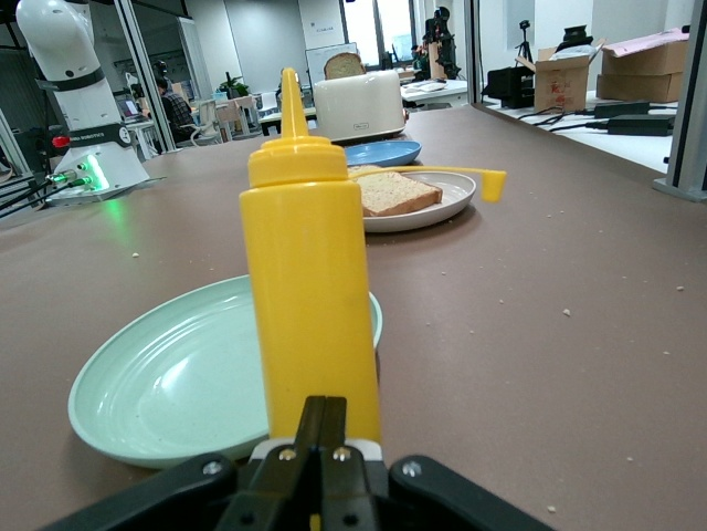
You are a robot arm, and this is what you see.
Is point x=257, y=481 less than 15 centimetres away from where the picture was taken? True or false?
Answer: true
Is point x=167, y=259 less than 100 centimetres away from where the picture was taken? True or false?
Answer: true
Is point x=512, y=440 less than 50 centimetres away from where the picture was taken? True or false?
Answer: true
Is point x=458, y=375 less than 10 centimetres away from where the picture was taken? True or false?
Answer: false
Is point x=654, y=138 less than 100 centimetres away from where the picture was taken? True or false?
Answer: true
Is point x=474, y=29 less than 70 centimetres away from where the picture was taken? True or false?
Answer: false
